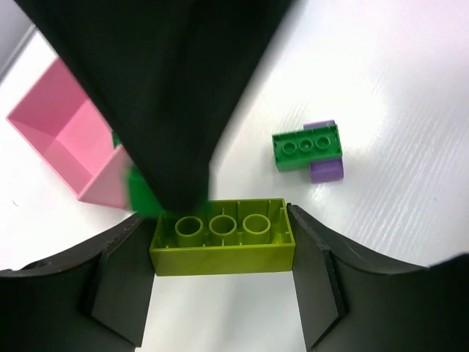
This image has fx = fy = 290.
If an outpainting tool extended the scene outward past the purple brick at (327, 170), away from the green lego at (239, 236), which border would grow, left or right?
Right.

A rangefinder aimed at the green lego at (239, 236) accidentally measured the purple brick at (327, 170) instead. Is the resulting reading for the green lego at (239, 236) too low or too high?
Too high.

With focus locked on the purple brick at (327, 170), does the green lego at (239, 236) sit behind the focus or in front of the focus?
In front of the focus.

An instruction says 'move ___ from the purple brick at (327, 170) to reach the green lego at (239, 236)' in the camera's view. Which word would make it wrong, right or left?
Right.

